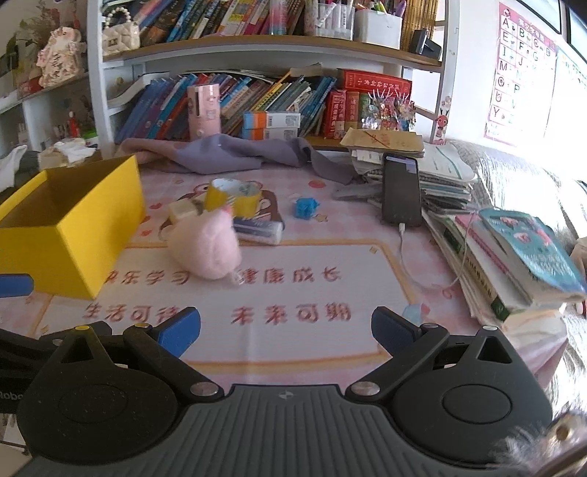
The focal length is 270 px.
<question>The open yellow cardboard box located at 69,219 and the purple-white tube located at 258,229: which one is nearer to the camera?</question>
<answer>the open yellow cardboard box</answer>
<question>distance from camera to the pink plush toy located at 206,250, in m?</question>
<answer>0.299 metres</answer>
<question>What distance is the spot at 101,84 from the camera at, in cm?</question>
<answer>51.4 centimetres</answer>
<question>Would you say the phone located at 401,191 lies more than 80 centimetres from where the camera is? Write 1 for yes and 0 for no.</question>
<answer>0</answer>
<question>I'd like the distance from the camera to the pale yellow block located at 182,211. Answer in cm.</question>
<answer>41.3 centimetres</answer>
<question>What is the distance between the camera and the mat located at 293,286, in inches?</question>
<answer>13.2 inches</answer>
